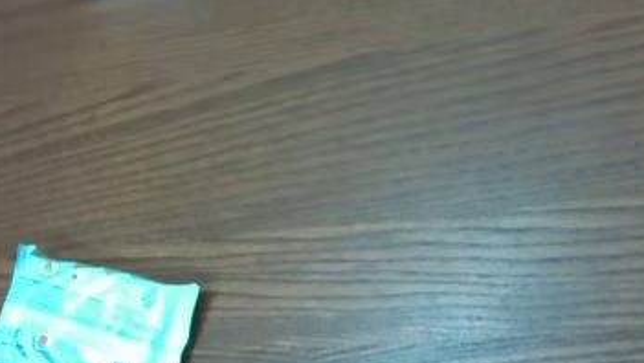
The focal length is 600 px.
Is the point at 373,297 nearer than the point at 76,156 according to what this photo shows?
Yes

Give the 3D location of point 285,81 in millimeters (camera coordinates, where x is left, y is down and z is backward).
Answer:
(24, -67, -413)

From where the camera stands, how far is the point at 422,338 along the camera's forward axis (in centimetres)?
32.7

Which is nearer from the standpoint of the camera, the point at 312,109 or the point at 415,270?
the point at 415,270

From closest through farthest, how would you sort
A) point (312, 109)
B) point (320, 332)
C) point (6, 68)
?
1. point (320, 332)
2. point (312, 109)
3. point (6, 68)

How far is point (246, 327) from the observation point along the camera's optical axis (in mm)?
353

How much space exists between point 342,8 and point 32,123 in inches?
9.59

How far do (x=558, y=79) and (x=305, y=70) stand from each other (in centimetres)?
16.3

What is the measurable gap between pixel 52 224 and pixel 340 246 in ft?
0.673

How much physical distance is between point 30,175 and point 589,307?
1.251 feet

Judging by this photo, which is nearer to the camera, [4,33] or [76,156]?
[76,156]

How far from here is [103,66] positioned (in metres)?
0.456

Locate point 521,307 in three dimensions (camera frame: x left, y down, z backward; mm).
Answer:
(-110, 69, -321)

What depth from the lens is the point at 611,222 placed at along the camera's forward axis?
0.327 metres

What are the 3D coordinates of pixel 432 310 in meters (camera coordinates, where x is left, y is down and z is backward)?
(-0.063, 0.073, -0.331)

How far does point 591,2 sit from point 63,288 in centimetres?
37.3

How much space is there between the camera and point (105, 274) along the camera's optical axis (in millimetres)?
361

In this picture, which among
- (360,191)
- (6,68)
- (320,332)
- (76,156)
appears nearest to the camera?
(320,332)

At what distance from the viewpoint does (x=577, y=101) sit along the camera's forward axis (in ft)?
1.178

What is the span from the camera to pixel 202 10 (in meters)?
0.454

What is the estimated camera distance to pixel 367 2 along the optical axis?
42.1 cm

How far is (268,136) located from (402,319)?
15.0cm

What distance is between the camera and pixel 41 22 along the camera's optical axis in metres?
0.488
